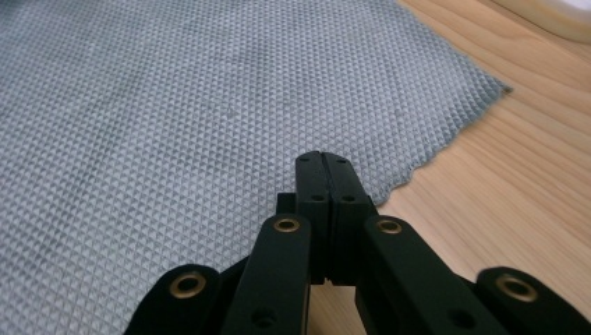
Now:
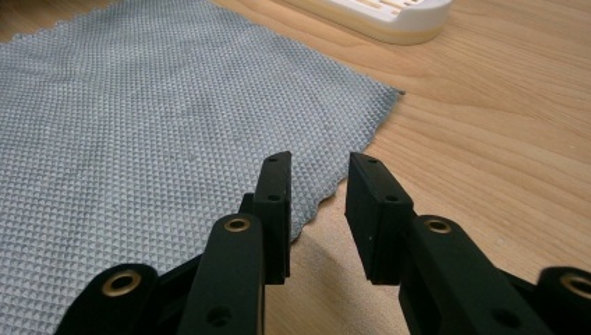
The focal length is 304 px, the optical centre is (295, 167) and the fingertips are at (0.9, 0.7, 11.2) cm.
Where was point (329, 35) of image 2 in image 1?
[482, 18]
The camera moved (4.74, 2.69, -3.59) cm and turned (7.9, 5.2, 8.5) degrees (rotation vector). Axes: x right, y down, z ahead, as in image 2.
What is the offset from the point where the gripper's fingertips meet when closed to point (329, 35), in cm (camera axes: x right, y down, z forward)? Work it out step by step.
Match in image 1: (482, 18)
Lens distortion: small
With the camera's turn undone = (482, 18) rotated by (-7.9, -5.2, -8.5) degrees = (418, 51)
Disparity in x = 418 - 329 = 89 px
Pixels from centre = 418 - 295 = 123 px
Depth = (focal length * move right - pixels from centre * move ahead) / disparity = (304 * 4.74 - 123 * (-3.59)) / 89 = (1440.96 - (-441.57)) / 89 = 1882.53 / 89 = 21.2 cm
Right of the camera = (x - centre x) * depth / focal length = (329 - 295) * 21.2 / 304 = 2.4 cm
Down from the camera = (y - centre y) * depth / focal length = (35 - 167) * 21.2 / 304 = -9.2 cm
Offset = (right, down, depth) - fingertips = (2.4, -9.2, 21.2) - (0.9, 0.7, 11.2) = (1.5, -9.9, 10.0) cm
If I closed now, would that point be between the fingertips? no
